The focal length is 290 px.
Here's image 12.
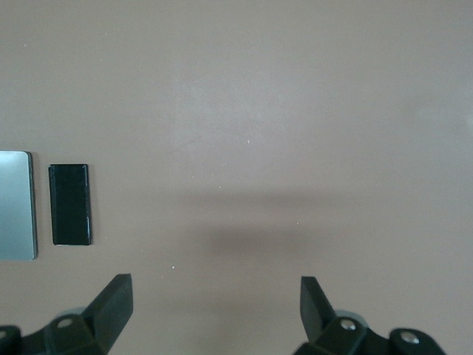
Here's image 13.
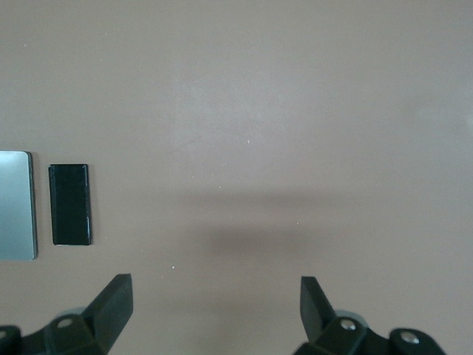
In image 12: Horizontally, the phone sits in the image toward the left.
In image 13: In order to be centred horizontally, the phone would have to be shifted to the right.
